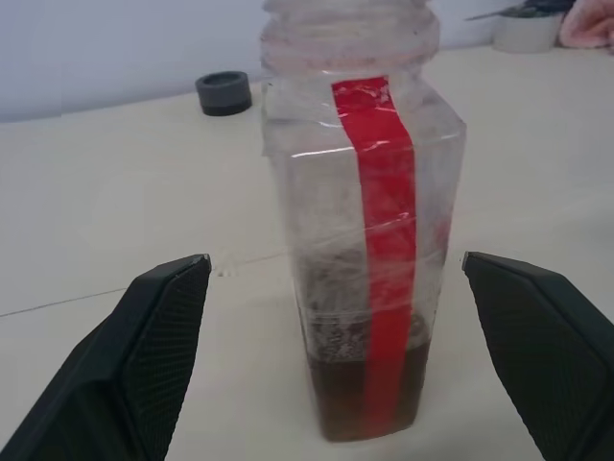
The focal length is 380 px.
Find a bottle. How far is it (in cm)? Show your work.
Position in the image: (364, 241)
Edge pixels: (284, 221), (451, 219)
Span in pixels = sqrt((451 - 284)^2 + (221 - 219)^2) = 167 px
Actual span: about 4.3 cm
Depth = focal length * actual span / span in pixels = 380 * 4.3 / 167 = 9.8 cm
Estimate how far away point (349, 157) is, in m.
0.08
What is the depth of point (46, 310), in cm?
22.6
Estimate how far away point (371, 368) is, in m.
0.12
